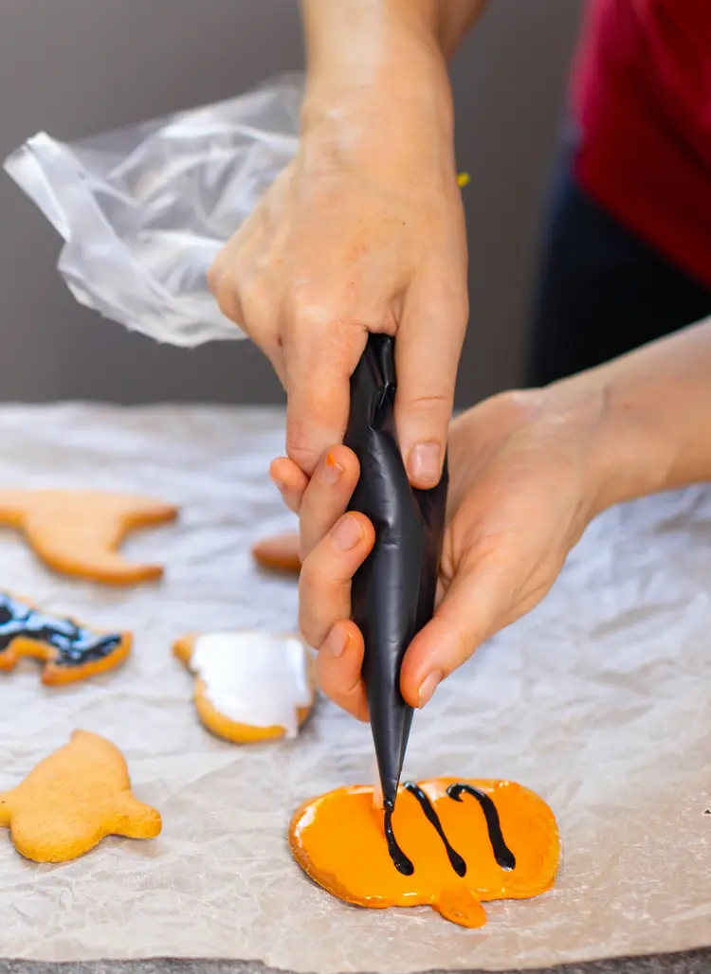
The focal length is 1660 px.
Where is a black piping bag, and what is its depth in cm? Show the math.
Location: (391, 553)
Endpoints: (384, 335), (391, 806)
Apparent span = sqrt((391 - 384)^2 + (806 - 335)^2) = 471 px
Physical span ≈ 15.2 cm
Depth = focal length * physical span / apparent span = 1660 * 15.2 / 471 = 53.6 cm
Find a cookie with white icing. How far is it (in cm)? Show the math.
Location: (249, 683)
Endpoints: (173, 652), (312, 706)
Apparent span = sqrt((312 - 173)^2 + (706 - 652)^2) = 149 px
Physical span ≈ 5.6 cm
Depth = focal length * physical span / apparent span = 1660 * 5.6 / 149 = 62.4 cm
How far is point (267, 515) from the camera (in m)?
0.77
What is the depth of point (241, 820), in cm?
56.3
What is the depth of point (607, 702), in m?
0.63
